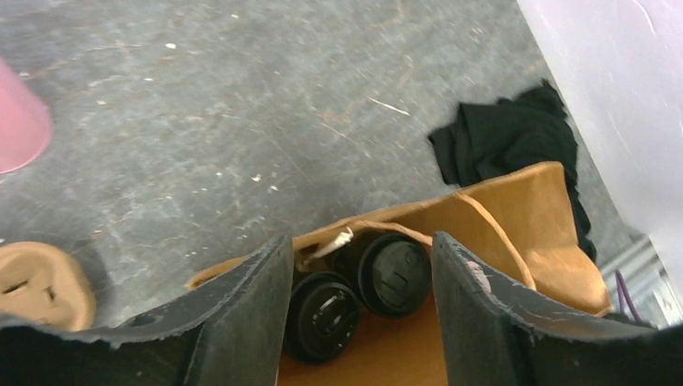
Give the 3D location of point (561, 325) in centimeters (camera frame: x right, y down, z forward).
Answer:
(3.7, 2.3, 6.6)

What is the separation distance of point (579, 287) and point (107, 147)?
50.0 cm

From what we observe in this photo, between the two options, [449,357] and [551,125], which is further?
[551,125]

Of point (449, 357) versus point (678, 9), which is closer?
point (449, 357)

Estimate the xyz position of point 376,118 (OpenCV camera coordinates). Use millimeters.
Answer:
(54, -113, 599)

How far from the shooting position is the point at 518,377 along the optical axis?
0.209ft

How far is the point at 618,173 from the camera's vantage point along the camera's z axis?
73.8cm

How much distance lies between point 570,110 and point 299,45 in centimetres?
55.8

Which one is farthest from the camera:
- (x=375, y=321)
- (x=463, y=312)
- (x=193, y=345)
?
(x=375, y=321)

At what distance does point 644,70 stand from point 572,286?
565 millimetres

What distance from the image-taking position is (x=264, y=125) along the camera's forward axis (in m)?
0.54

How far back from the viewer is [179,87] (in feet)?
1.70

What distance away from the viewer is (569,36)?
731mm

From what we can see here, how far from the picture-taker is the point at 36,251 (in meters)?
0.37

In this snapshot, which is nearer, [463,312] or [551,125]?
[463,312]

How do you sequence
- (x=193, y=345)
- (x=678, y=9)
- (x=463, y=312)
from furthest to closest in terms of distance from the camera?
(x=678, y=9)
(x=463, y=312)
(x=193, y=345)

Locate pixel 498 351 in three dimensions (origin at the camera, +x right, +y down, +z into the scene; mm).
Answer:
(29, 30, 73)

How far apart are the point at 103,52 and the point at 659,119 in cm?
84.5

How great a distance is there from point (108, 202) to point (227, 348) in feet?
1.49

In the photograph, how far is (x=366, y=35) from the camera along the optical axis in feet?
2.05

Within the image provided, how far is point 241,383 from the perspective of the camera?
88 millimetres

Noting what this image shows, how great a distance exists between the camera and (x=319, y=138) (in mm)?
563

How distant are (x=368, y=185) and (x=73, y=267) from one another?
1.152ft
